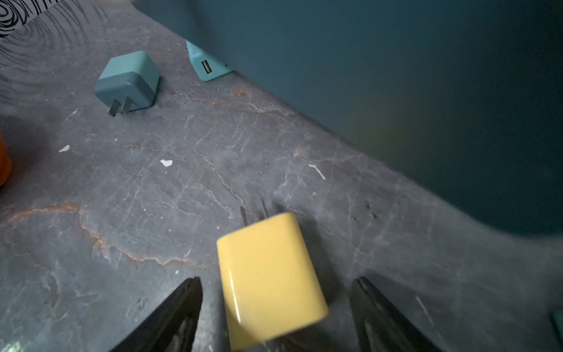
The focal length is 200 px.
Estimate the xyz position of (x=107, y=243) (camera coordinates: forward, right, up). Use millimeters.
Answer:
(135, -115, -44)

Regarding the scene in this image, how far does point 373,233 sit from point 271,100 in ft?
0.39

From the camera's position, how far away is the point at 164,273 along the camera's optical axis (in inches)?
4.68

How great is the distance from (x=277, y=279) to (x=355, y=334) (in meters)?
0.05

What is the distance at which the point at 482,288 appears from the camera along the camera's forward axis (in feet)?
0.29

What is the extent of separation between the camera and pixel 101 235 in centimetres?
13.8

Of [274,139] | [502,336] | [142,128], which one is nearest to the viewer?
[502,336]

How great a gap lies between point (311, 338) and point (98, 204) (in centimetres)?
17.1

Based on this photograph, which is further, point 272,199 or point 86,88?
point 86,88

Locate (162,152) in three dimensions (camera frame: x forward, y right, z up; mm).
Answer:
(161, -92, 18)

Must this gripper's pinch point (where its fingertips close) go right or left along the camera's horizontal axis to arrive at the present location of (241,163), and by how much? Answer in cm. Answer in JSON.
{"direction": "left", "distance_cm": 2.5}

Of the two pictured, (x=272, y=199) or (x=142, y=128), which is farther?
(x=142, y=128)

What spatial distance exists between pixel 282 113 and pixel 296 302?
12.1 cm

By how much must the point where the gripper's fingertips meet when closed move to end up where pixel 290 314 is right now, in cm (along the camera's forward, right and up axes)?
(-1.9, 0.5, 0.1)

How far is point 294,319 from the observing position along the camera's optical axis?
0.245 ft

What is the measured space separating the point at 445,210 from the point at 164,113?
0.719 feet

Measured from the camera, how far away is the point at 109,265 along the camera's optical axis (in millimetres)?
128

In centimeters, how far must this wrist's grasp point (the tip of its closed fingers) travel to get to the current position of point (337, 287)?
3.2

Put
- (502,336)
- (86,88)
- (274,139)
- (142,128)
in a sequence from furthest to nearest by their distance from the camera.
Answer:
(86,88) > (142,128) > (274,139) > (502,336)

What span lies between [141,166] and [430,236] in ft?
0.65

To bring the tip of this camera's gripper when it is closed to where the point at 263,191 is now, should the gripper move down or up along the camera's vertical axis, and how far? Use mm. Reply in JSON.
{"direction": "up", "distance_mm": 40}

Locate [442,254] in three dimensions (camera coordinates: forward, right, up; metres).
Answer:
(0.098, 0.083, -0.037)

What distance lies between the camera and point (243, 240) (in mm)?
91

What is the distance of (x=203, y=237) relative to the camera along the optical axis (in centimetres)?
12.4

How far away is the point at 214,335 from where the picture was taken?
0.331ft

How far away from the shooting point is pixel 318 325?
0.311 feet
